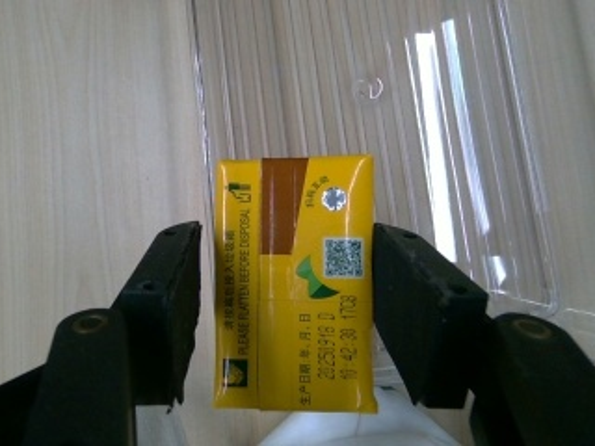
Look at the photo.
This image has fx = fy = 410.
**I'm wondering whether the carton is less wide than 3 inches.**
Yes

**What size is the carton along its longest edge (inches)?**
It's about 2.1 inches long.

